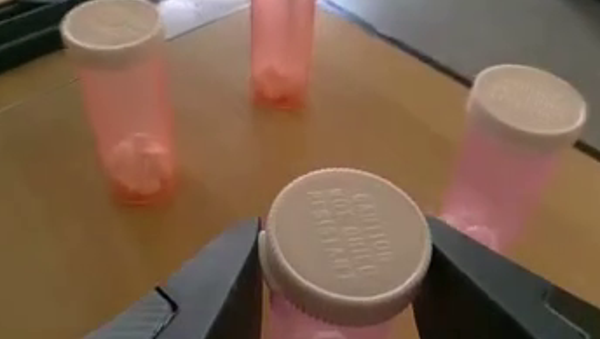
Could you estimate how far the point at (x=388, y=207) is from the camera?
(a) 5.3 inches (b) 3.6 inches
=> (b) 3.6 inches
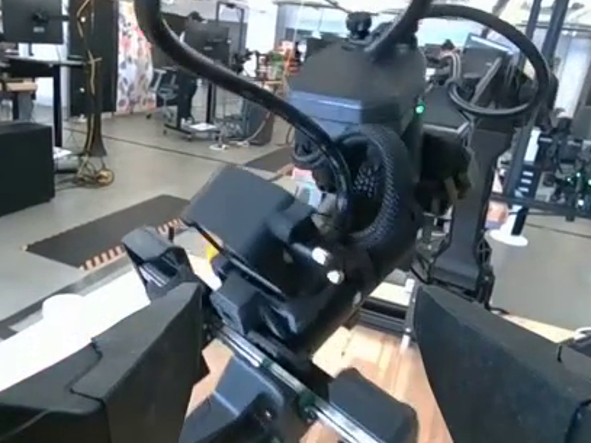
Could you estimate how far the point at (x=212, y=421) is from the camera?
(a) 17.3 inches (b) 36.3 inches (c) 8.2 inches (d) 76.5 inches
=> (c) 8.2 inches
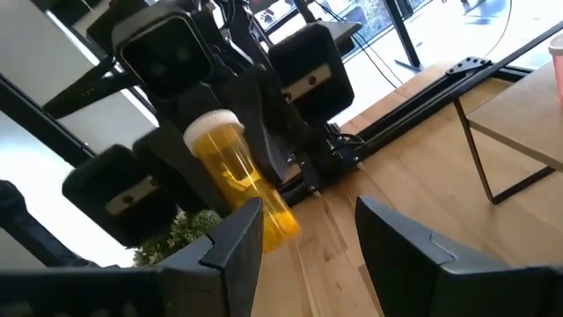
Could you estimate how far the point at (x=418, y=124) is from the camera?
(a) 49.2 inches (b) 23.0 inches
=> (b) 23.0 inches
